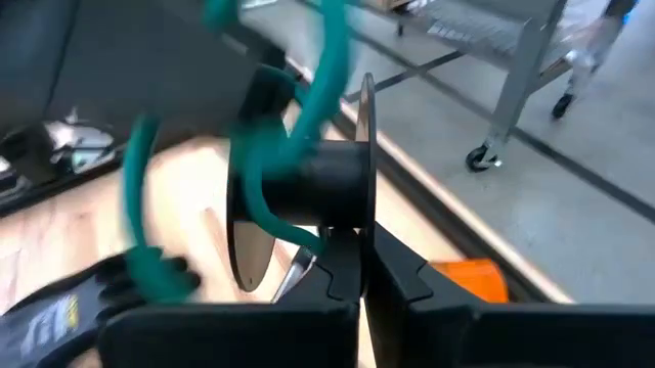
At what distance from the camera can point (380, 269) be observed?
0.249ft

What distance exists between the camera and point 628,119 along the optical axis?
60.19 inches

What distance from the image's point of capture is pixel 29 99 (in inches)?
2.67

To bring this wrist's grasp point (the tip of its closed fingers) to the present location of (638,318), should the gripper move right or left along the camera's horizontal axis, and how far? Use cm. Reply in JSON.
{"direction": "right", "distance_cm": 2.2}

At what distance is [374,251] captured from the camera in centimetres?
8.1

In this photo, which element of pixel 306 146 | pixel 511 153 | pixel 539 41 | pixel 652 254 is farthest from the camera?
pixel 511 153

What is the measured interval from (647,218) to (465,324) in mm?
1613

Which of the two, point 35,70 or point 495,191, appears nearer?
point 35,70

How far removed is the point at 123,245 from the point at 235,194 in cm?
35.0

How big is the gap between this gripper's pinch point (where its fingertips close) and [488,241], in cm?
24.7

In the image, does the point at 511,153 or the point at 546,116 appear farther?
the point at 546,116

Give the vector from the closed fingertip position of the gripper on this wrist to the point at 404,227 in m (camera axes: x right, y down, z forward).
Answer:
(0.072, 0.030, 0.240)

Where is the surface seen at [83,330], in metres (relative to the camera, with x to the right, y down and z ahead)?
(-0.214, 0.132, 0.289)

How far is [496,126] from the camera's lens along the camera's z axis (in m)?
1.255

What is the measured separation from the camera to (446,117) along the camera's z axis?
167.4 cm

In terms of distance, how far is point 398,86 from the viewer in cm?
190.6

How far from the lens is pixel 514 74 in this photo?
1094mm

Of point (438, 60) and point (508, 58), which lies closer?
point (508, 58)

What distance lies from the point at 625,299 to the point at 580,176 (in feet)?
1.695

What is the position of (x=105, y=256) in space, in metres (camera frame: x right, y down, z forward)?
(-0.244, 0.083, 0.364)

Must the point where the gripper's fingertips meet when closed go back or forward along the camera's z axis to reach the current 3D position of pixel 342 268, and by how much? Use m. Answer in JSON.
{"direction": "back", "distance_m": 0.038}

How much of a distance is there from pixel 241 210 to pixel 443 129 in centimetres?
164.7

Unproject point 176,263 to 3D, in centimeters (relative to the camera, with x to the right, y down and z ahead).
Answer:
(-15.2, 8.3, 33.5)

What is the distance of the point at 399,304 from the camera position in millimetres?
64

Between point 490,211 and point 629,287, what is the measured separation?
45.5 cm

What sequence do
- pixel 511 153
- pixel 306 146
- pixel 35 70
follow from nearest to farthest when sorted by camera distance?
pixel 35 70, pixel 306 146, pixel 511 153

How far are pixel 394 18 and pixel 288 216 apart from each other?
5.565ft
